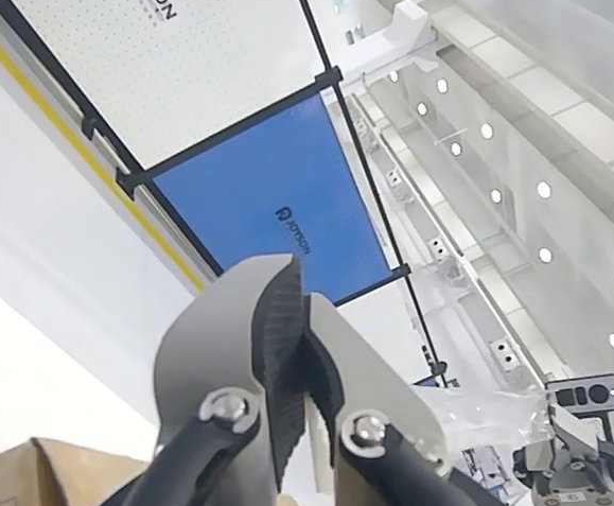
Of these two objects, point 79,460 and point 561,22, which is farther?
point 561,22

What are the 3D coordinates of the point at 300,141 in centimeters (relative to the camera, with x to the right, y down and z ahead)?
(-3.0, -55.3, 258.8)

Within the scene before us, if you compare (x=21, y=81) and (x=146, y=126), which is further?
(x=146, y=126)

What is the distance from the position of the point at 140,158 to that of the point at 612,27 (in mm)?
7638

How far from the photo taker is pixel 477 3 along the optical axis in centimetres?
940.4

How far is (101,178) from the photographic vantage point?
7.529 ft

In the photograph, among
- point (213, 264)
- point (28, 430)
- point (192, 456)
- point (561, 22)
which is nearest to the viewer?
point (192, 456)

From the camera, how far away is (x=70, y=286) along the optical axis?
5.490 ft

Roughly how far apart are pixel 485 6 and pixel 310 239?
8.248 metres

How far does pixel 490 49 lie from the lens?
9282mm

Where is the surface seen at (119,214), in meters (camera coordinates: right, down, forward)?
(-0.854, -0.174, 2.311)

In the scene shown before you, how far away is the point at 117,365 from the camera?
5.672ft

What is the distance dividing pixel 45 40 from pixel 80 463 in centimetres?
227.8

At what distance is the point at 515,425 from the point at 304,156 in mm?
2361

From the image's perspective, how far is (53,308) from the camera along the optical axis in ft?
5.035

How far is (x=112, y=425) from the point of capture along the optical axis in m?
0.509

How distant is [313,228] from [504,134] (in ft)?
24.844

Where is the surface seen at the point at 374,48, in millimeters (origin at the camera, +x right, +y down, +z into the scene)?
(1233, -3713, 9534)

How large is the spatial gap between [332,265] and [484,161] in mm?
7759

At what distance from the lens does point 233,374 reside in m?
0.101

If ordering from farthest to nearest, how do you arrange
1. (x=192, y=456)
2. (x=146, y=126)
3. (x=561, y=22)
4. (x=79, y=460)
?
(x=561, y=22) > (x=146, y=126) > (x=79, y=460) > (x=192, y=456)

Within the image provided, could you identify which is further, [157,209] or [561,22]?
[561,22]

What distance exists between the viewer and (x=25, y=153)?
179.0 centimetres
